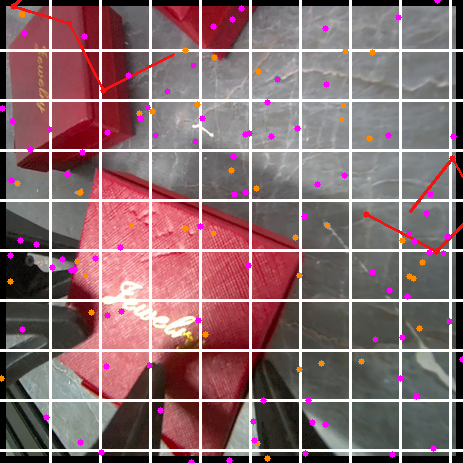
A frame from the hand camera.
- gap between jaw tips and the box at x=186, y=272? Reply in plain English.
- It's 3.8cm.
